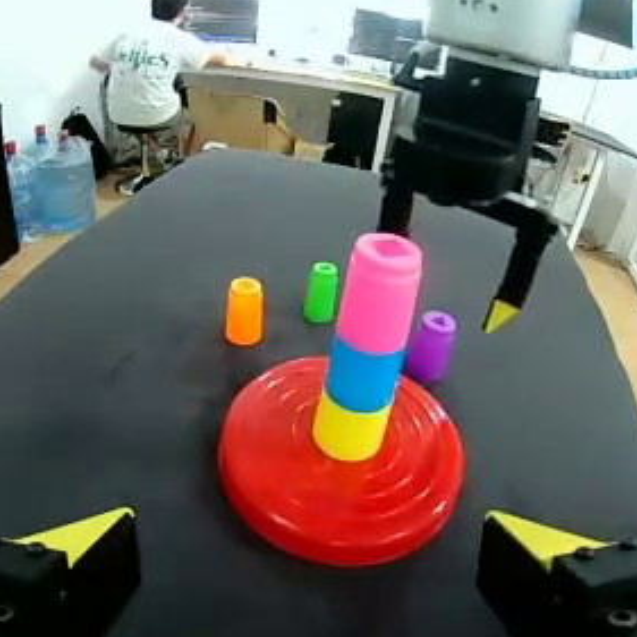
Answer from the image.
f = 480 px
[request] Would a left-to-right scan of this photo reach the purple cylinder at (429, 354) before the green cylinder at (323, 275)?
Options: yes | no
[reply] no
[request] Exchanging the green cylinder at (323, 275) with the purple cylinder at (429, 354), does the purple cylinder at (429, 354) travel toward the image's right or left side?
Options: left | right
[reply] left
